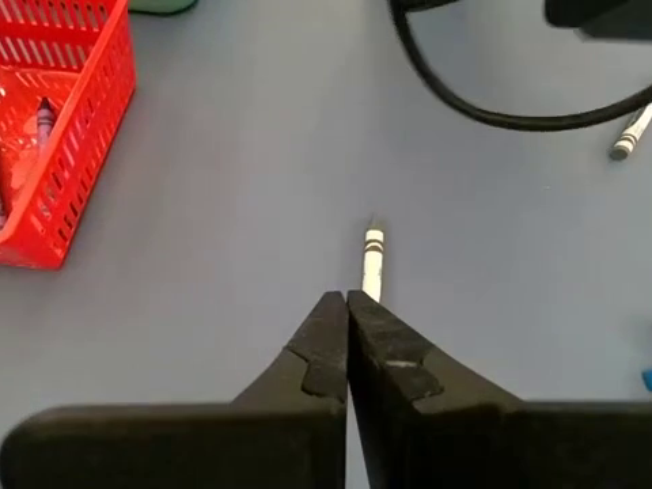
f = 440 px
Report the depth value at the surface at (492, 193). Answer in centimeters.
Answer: 24.0 cm
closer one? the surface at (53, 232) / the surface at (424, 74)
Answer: the surface at (53, 232)
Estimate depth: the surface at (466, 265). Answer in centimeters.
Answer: 21.9 cm
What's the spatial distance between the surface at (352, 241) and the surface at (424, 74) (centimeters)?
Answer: 12.5 cm
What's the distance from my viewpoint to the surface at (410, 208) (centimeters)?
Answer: 23.2 cm
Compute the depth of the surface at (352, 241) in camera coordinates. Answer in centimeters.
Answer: 22.1 cm
